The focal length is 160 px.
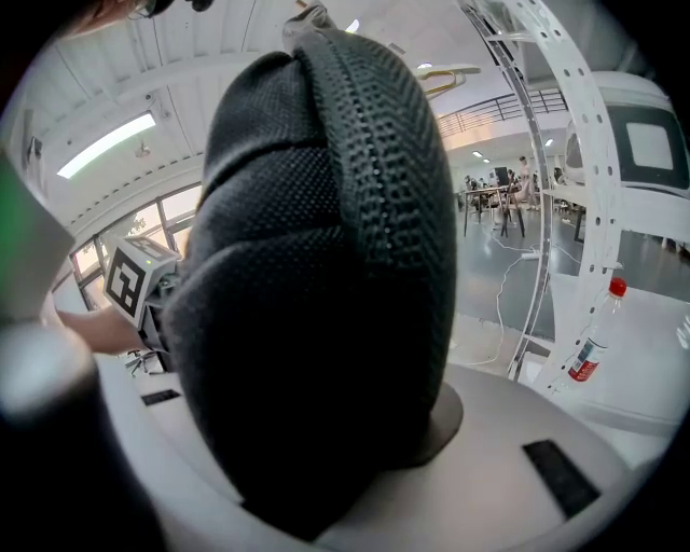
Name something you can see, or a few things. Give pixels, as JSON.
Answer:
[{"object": "backpack", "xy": [368, 217]}, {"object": "red-capped bottle", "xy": [590, 344]}]

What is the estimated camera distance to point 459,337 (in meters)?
0.976

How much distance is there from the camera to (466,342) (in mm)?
922

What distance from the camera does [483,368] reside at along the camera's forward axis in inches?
29.74
